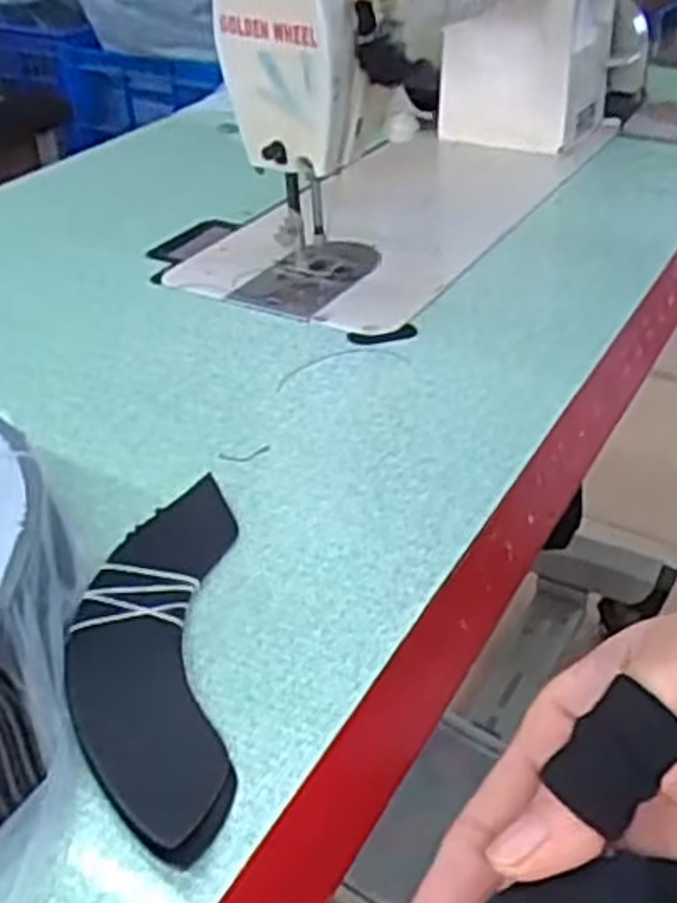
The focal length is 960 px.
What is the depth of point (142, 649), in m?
0.348
